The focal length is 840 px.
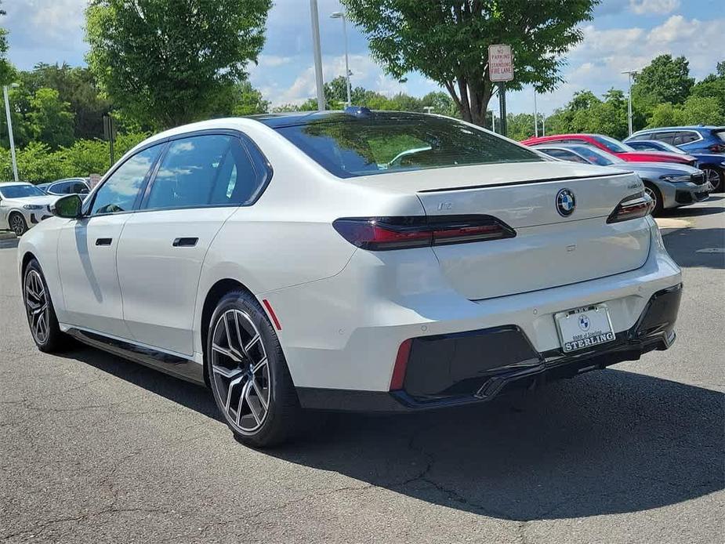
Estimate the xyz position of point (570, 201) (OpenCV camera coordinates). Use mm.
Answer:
(891, -303, 3578)

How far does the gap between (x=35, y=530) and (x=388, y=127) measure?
2.54 meters

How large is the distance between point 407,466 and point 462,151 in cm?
161

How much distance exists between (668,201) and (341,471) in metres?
11.9

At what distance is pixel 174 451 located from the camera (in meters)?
4.03

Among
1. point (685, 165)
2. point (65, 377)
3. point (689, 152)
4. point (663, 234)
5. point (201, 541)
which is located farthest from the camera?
point (689, 152)

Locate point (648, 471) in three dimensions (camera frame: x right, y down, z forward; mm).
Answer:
(1168, 814, 3418)

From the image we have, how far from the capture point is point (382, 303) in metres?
3.26

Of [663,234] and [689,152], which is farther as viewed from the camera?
[689,152]

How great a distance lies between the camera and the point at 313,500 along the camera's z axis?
334 centimetres

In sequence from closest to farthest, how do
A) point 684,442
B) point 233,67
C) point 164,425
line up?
1. point 684,442
2. point 164,425
3. point 233,67

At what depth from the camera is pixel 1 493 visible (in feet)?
11.8

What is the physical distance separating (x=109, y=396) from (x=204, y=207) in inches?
60.6

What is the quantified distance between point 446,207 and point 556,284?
24.0 inches

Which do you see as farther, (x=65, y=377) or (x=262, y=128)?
(x=65, y=377)

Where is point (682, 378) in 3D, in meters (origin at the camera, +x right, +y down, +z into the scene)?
(1.82, 0.61, 4.76)

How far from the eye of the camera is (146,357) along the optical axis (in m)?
4.79

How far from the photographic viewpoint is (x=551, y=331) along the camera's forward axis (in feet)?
11.2

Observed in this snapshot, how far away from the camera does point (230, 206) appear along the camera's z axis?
4.13 meters

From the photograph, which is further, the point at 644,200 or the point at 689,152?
the point at 689,152

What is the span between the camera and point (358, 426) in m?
4.27

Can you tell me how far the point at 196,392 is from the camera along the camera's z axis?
5.15 m

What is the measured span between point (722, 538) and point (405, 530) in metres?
1.08
